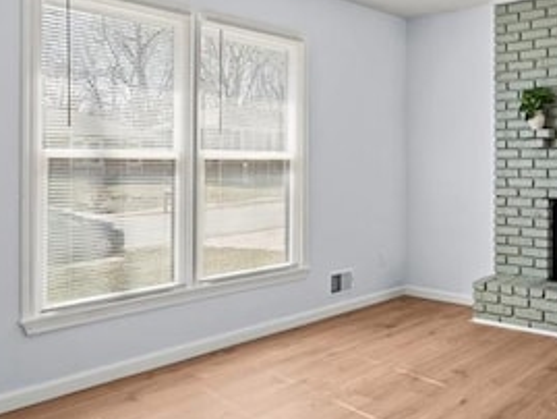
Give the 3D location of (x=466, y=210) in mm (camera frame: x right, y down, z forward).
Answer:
(1651, 5, 5247)

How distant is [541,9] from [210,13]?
101 inches

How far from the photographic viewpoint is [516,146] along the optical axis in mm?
4736

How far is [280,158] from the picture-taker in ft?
15.1

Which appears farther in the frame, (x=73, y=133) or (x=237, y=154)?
(x=237, y=154)

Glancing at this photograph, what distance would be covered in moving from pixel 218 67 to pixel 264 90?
17.3 inches

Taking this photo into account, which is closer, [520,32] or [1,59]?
[1,59]

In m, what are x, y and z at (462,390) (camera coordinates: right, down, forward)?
(1.01, 0.98, 3.36)

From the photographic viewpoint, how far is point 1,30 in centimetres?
317

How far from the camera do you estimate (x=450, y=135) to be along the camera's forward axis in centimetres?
532

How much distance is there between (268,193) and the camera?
4.55 m

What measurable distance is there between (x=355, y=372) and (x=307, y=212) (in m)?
1.41

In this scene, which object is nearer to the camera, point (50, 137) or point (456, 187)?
point (50, 137)

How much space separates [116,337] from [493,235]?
9.94ft

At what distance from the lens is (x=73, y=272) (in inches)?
139

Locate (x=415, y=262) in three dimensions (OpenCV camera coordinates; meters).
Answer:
(1.28, 0.48, 5.68)

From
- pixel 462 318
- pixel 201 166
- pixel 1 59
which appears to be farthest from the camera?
pixel 462 318

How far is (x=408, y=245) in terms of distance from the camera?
5.71 metres

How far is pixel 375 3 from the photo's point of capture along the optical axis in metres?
5.02

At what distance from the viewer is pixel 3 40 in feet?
10.4

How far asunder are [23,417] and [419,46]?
4166 millimetres

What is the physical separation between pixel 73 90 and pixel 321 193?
6.84ft

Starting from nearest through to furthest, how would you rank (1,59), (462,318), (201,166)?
(1,59)
(201,166)
(462,318)
